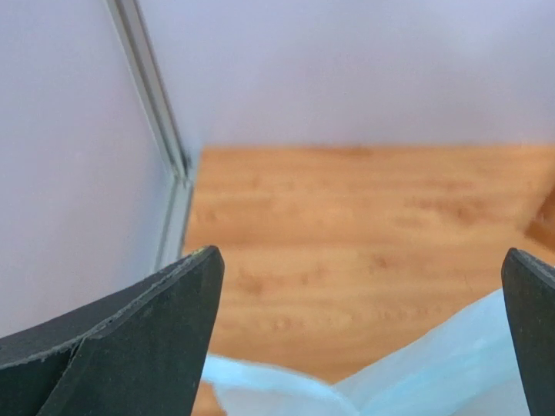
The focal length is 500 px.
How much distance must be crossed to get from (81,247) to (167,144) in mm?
308

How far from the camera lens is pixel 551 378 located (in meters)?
0.103

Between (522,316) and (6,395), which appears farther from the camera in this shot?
(522,316)

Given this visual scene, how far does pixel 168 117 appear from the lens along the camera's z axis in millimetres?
824

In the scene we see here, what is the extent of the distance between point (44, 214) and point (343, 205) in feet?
1.389

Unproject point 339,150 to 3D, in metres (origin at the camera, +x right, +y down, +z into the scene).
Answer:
(0.109, -0.100, 0.864)

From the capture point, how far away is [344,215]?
77.8 cm

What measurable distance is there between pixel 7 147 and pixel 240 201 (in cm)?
38.4

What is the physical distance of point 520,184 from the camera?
787 mm

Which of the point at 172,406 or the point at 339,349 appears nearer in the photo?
the point at 172,406

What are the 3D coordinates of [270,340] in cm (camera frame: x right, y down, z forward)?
(-0.6, 17.3, 66.7)

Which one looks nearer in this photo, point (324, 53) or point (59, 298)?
point (59, 298)

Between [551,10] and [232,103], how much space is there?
49.9 centimetres

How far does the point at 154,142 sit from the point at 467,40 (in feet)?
1.659

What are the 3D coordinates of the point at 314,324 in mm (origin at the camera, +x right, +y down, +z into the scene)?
(52, 156, 672)

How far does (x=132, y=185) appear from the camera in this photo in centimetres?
72.8

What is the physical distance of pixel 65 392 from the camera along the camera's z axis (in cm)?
7.9

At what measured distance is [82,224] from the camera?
592 millimetres

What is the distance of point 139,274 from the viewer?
73.9 cm

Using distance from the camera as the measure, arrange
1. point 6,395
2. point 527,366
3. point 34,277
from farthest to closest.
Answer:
point 34,277 > point 527,366 > point 6,395

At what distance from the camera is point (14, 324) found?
1.553ft

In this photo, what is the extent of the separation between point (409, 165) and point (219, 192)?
12.54 inches

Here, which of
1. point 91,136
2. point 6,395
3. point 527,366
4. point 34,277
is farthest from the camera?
point 91,136
